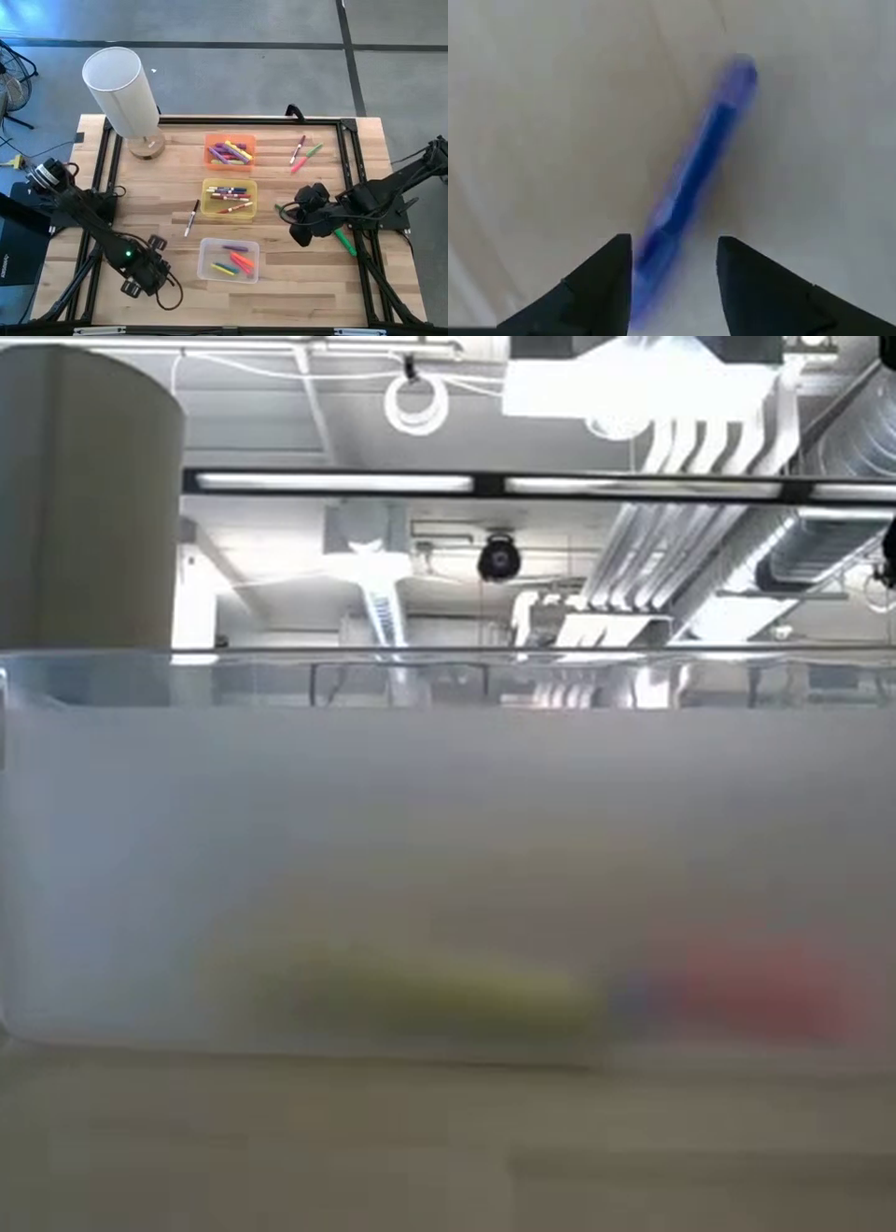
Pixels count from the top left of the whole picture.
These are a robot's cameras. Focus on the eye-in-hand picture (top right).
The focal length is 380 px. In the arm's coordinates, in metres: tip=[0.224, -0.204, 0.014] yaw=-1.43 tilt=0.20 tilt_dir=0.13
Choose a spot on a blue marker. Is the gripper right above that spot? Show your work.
Blue marker: pixel (686, 187)
Where the gripper would land: (678, 245)
Error right in the image ≈ 0.003 m
Error up in the image ≈ 0.019 m
Image right, in the arm's axes = (cos(yaw), sin(yaw)) = (cos(-1.43), sin(-1.43)) = (0.140, -0.990)
Image up, in the arm's axes = (-sin(yaw), cos(yaw)) = (0.990, 0.140)
Move = error right · image right + error up · image up = 0.003 · (0.140, -0.990) + 0.019 · (0.990, 0.140) = (0.019, 0.000) m
New position = tip + move = (0.224, -0.204) + (0.019, 0.000) = (0.243, -0.204) m
Length of the move = √(0.019² + 0.000²) = 0.019 m
Lined up (within 0.02 m)? 0.019 < 0.02, so yes
